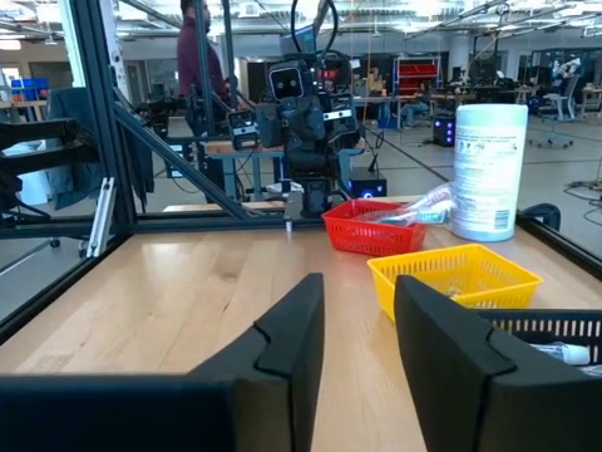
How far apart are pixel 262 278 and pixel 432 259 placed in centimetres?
23.3

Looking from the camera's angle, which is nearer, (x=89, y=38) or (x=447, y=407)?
(x=447, y=407)

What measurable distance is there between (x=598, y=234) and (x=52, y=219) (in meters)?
3.385

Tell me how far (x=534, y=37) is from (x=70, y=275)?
532.4 cm

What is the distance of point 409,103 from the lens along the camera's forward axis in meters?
4.786

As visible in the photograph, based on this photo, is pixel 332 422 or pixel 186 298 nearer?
pixel 332 422

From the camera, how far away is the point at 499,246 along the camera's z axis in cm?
63.3

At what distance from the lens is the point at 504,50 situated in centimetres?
447.3

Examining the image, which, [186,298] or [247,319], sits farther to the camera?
[186,298]

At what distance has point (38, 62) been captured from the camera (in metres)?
4.341

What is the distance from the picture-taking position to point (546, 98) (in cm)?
461.5

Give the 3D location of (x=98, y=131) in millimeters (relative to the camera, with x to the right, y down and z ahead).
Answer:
(-346, -162, 715)

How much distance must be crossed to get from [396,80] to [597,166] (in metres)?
2.352

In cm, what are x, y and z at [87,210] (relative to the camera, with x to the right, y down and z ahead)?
(-43.2, -3.2, 84.8)

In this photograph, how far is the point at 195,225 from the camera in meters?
0.781

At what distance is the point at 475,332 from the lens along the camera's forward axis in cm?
7.0

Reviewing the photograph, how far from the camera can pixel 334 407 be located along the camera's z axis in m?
0.333
